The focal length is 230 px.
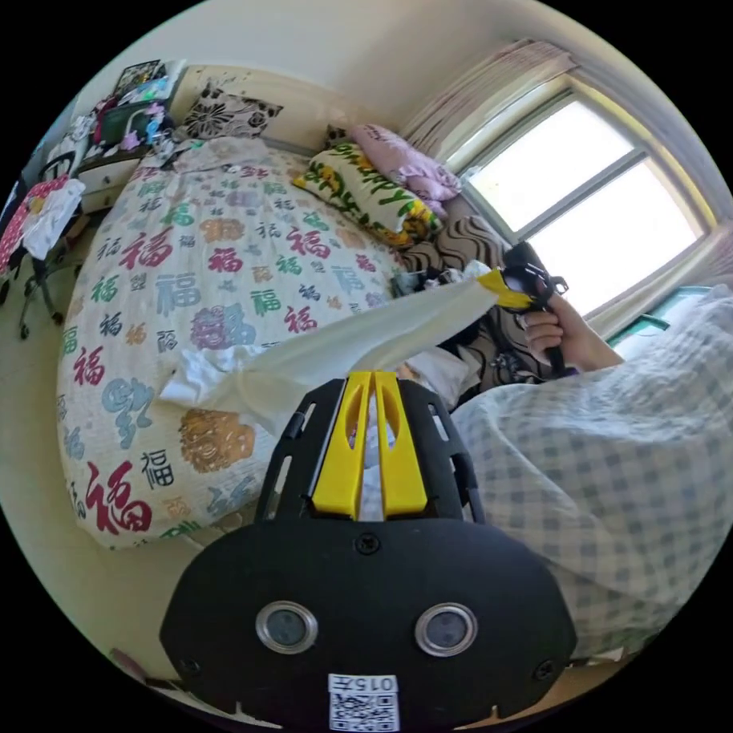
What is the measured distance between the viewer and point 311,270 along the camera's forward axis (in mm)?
729

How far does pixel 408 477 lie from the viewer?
67mm

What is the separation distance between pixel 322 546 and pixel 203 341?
1.847 ft

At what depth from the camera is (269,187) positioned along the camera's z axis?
80.8 centimetres

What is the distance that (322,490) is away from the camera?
6.4cm

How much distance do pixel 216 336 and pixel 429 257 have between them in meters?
1.027

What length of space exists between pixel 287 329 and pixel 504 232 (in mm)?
1360

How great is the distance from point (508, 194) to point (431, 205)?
61.7 centimetres

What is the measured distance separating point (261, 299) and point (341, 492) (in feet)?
2.079

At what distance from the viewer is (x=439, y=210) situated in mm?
1034

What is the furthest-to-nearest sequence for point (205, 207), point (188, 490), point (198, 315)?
1. point (205, 207)
2. point (198, 315)
3. point (188, 490)

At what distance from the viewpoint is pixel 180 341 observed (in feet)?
1.368

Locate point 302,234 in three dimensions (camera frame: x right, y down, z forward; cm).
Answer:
(-25.4, -52.0, 78.4)

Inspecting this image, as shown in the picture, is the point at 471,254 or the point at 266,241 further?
the point at 471,254

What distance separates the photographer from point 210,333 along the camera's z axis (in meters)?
0.468

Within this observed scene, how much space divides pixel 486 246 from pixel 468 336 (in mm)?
454

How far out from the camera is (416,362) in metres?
0.807

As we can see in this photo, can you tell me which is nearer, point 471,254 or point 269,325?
point 269,325

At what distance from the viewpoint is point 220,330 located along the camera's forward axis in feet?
1.586

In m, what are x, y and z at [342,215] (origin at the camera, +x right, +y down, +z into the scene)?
(-0.127, -0.783, 1.016)

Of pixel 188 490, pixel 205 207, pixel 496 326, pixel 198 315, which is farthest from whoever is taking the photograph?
pixel 496 326

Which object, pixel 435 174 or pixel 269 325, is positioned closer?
pixel 269 325

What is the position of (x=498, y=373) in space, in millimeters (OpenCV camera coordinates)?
(592, 30, 910)
